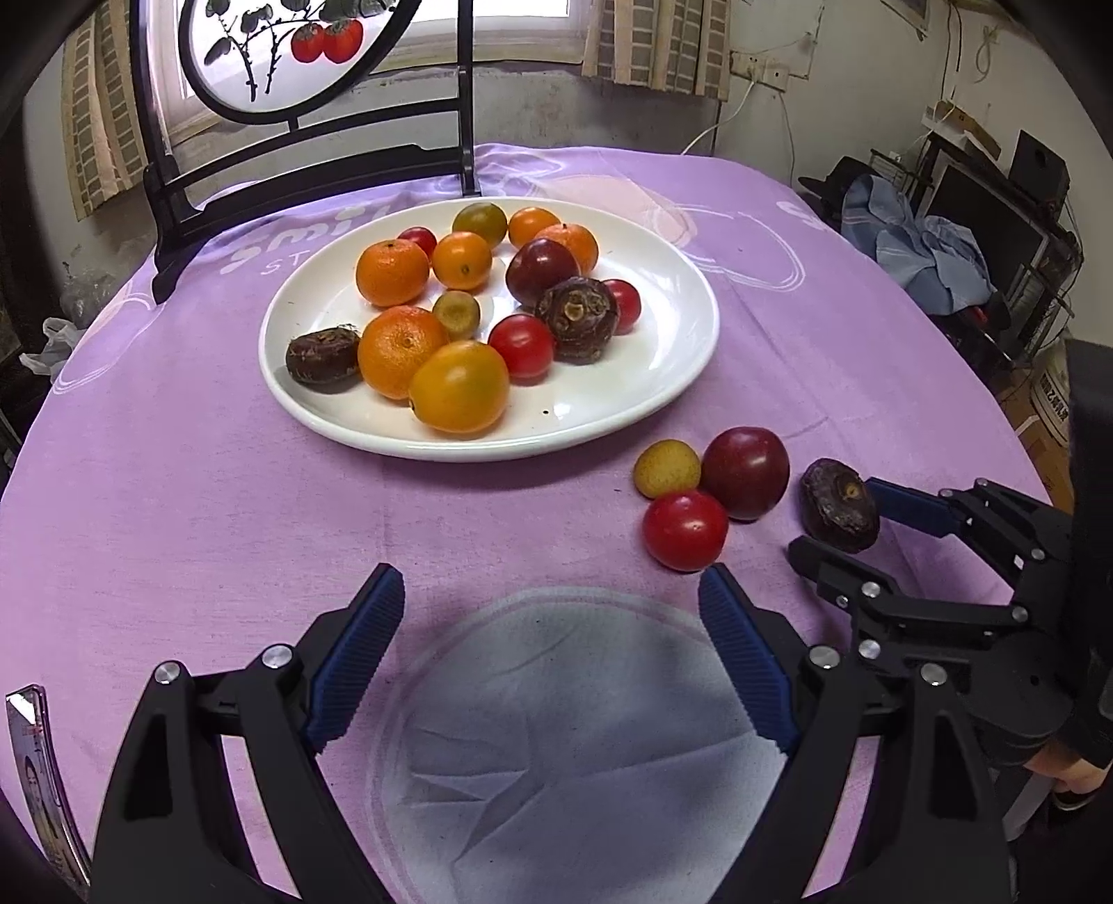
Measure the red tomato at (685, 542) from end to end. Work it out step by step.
Real size: about 2.9 cm
Endpoints: (685, 491), (685, 571)
Size in pixels = 571 - 491 = 80 px
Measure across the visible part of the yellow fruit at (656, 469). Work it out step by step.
Real size: about 2.8 cm
Endpoints: (633, 476), (699, 459)
Size in pixels = sqrt((699 - 633)^2 + (476 - 459)^2) = 68 px
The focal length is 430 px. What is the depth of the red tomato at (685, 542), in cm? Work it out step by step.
Depth = focal length * real size / size in pixels = 430 * 2.9 / 80 = 15.6 cm
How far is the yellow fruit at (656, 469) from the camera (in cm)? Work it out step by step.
Depth = focal length * real size / size in pixels = 430 * 2.8 / 68 = 17.7 cm
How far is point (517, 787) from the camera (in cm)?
11.0
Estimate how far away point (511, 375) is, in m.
0.192
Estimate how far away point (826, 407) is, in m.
0.216
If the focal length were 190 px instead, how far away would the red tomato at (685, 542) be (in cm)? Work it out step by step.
Depth = focal length * real size / size in pixels = 190 * 2.9 / 80 = 6.9 cm
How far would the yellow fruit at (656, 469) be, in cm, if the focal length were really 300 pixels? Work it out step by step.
Depth = focal length * real size / size in pixels = 300 * 2.8 / 68 = 12.4 cm
